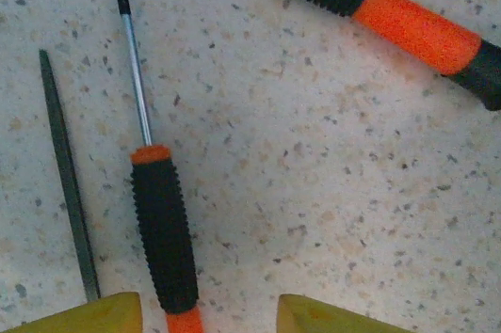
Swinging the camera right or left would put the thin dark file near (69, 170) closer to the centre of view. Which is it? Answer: left
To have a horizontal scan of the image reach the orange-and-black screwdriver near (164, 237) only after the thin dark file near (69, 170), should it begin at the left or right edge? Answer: left
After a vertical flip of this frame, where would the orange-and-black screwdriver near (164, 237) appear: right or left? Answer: left
